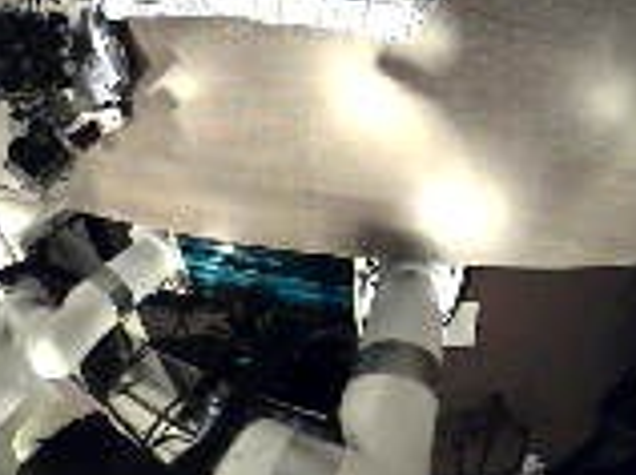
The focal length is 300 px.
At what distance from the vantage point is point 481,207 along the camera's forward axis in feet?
0.851

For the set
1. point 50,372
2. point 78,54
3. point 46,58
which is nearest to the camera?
point 46,58

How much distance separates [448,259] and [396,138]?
0.414 ft

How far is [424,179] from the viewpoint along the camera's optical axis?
260 mm

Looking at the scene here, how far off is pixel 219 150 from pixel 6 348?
43.5 centimetres

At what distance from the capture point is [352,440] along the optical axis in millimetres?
254

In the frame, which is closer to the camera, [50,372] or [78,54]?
[78,54]

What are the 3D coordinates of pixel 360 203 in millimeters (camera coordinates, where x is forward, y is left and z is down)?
(289, -40, -31)

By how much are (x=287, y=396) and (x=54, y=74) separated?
50.2 cm

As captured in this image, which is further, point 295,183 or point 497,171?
point 295,183

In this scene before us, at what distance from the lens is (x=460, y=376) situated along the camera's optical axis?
149.9cm

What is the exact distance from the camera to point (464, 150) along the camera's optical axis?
0.238 m

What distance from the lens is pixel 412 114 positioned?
23.3cm

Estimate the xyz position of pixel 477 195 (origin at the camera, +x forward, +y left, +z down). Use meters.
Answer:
(0.254, -0.136, -0.032)

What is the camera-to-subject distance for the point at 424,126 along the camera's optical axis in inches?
9.29

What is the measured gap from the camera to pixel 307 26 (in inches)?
8.29

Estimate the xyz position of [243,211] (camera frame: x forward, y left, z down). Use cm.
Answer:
(33.3, 8.2, -2.9)

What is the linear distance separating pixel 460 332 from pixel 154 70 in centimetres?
145.6

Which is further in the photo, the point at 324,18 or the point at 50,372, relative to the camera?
the point at 50,372

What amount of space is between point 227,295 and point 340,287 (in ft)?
0.766

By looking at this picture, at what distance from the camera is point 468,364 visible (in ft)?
4.706

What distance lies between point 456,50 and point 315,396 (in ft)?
1.453

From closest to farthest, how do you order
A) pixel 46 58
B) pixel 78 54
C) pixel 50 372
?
pixel 46 58 < pixel 78 54 < pixel 50 372
